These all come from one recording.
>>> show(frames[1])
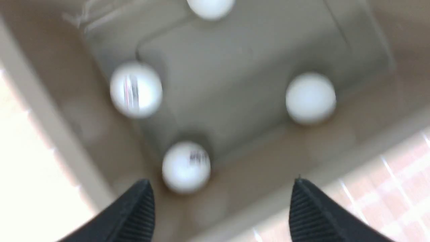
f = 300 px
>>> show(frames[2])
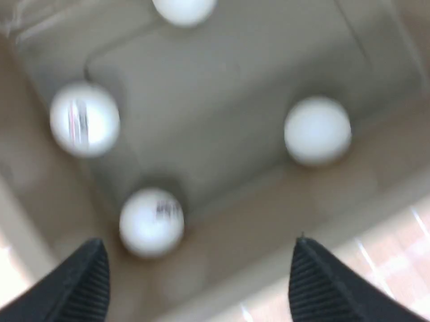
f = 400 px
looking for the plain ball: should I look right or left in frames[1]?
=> Right
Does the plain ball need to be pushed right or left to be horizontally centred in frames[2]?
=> Left
